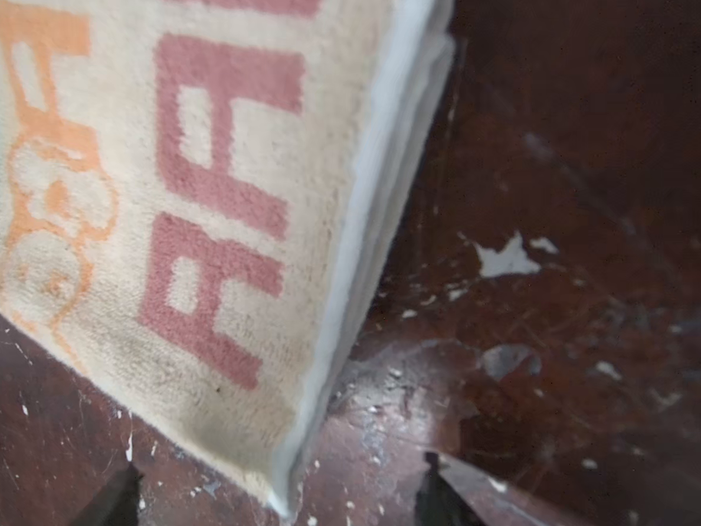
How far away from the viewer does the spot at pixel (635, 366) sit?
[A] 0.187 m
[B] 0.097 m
B
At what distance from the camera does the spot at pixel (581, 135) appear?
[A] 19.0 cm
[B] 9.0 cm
B
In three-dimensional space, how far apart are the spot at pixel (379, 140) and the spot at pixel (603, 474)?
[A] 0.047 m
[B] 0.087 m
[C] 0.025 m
B
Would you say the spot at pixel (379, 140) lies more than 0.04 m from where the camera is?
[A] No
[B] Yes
B
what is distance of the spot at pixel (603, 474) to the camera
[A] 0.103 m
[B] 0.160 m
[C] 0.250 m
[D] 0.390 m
A
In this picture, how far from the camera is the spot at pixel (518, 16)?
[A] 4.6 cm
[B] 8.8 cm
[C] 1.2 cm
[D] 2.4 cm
B
